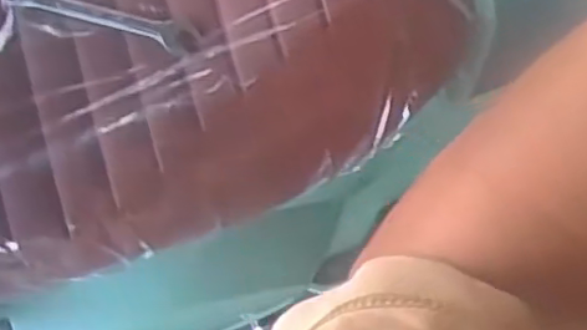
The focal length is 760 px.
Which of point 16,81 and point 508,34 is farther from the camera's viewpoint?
point 508,34

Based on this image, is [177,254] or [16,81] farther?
[177,254]

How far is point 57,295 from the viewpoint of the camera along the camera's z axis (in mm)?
589

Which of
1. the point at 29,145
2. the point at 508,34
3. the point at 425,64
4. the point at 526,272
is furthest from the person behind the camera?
the point at 508,34

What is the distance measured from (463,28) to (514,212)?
385 mm

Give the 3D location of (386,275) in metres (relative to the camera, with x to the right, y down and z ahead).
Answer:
(0.026, 0.031, 0.214)

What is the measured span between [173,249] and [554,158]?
0.406 m

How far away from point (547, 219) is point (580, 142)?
2.3cm

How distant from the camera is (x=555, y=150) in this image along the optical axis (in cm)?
21.3

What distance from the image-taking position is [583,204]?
8.28 inches

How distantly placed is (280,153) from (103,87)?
0.134 m

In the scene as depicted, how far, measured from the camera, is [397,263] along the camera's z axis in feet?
0.704

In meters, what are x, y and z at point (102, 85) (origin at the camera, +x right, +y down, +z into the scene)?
(-0.131, -0.055, 0.529)

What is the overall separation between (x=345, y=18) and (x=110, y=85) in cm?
16.8

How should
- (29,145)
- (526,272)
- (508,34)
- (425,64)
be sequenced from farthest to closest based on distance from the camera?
(508,34), (425,64), (29,145), (526,272)

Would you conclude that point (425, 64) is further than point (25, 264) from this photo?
Yes

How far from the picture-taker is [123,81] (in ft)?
1.727

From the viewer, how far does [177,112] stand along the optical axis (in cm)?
51.5

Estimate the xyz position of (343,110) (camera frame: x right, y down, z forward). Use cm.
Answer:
(3.8, -4.1, 56.8)

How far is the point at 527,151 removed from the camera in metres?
0.215

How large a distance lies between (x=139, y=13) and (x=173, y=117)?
79 millimetres

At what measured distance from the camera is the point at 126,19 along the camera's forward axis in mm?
532

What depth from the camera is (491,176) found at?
217mm
